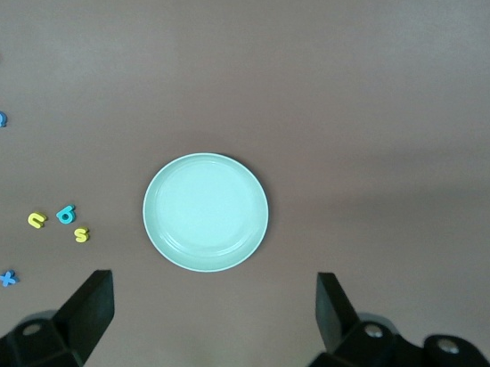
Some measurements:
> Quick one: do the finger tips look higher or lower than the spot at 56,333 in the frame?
higher
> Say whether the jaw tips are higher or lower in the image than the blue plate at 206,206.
lower
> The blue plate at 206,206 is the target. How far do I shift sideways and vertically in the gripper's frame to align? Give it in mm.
left: 42 mm, down: 71 mm
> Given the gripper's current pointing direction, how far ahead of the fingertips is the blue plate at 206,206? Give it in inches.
about 15.6 in
